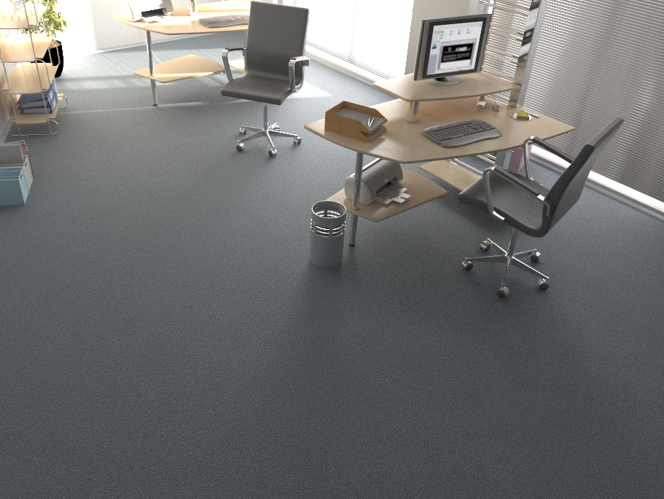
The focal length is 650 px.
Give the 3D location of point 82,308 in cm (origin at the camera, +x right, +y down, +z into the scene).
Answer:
(-138, 33, 354)

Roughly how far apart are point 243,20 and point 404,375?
3.80 meters

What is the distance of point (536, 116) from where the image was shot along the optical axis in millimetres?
4280

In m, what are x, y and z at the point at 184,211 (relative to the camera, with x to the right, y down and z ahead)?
(-1.02, -0.26, 4.45)

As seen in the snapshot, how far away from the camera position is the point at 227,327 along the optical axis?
11.4 feet

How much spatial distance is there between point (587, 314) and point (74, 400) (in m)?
2.81

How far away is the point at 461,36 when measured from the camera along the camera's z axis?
162 inches

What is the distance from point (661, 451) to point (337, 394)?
1505 mm

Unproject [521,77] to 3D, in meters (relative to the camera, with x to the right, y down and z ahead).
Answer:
(1.25, -1.13, 4.29)

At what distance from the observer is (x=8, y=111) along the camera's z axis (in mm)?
5244

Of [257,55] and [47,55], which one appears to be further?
[47,55]

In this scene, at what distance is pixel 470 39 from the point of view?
13.6 ft

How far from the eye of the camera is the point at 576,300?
388cm

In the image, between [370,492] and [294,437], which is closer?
[370,492]

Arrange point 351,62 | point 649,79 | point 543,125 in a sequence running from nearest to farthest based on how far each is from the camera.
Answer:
1. point 543,125
2. point 649,79
3. point 351,62

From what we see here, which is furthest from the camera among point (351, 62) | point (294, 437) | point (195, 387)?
point (351, 62)

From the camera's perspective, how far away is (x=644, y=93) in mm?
4637

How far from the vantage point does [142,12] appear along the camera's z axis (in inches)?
223

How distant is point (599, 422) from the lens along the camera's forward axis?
10.1ft

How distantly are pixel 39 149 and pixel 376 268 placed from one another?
2.96m

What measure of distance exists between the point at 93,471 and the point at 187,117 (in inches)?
147

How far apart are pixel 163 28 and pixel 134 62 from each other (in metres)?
1.57

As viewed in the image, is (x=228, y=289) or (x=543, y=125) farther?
(x=543, y=125)
